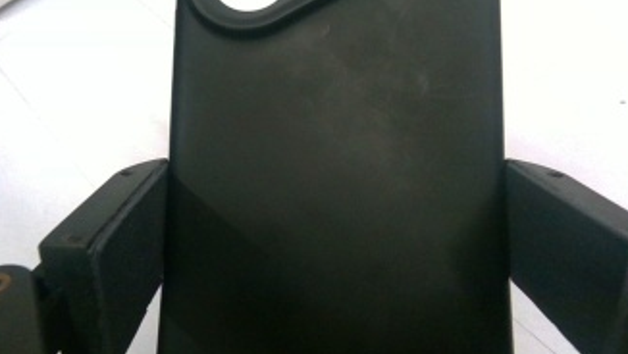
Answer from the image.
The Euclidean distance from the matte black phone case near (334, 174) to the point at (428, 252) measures 2.3 cm.
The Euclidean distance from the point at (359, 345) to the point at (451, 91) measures 5.2 cm.
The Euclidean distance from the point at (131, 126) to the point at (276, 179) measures 17.2 cm.
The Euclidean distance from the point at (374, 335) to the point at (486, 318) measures 2.1 cm.
